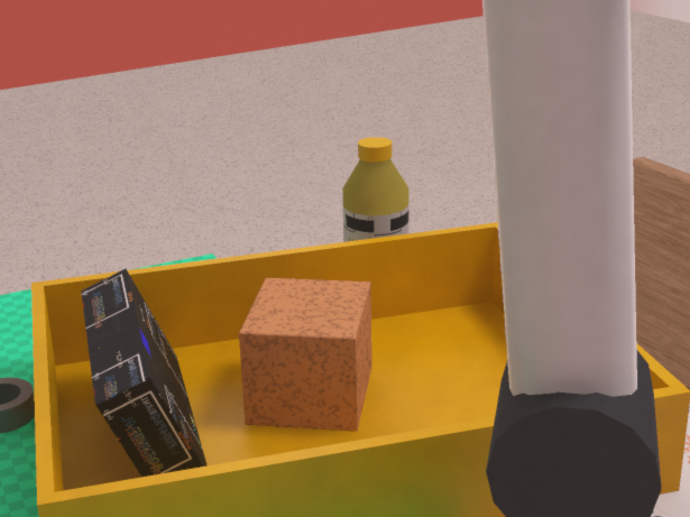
The distance from the camera to the box at (138, 379) comes out to 670 mm.
The distance from the camera to the spot at pixel (469, 292) comes out to 956 mm.
The distance from the camera to the spot at pixel (355, 432) comes out to 778 mm.
The distance from the camera to the spot at pixel (597, 494) comes out to 487 mm.
